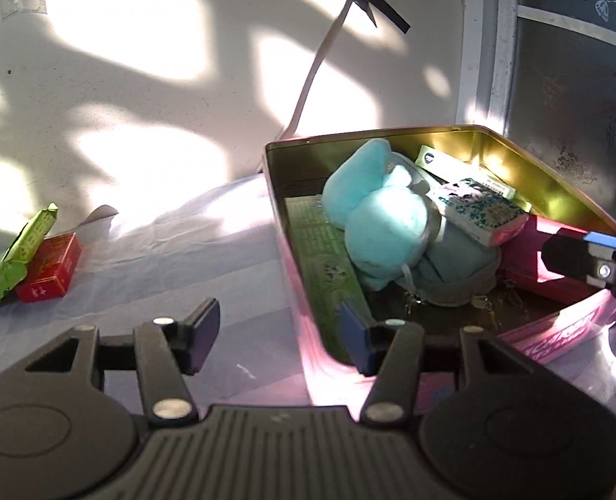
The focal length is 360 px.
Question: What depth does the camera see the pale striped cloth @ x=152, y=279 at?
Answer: 30.9 centimetres

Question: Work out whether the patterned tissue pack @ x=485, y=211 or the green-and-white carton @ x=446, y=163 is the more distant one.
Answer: the green-and-white carton

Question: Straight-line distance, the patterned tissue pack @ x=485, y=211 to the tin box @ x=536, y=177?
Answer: 15.7 centimetres

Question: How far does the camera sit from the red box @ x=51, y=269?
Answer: 28.4 centimetres

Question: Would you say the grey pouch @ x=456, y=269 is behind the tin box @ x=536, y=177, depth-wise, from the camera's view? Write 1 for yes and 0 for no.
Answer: 0

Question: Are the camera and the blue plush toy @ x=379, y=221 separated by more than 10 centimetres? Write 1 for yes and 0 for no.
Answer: 1

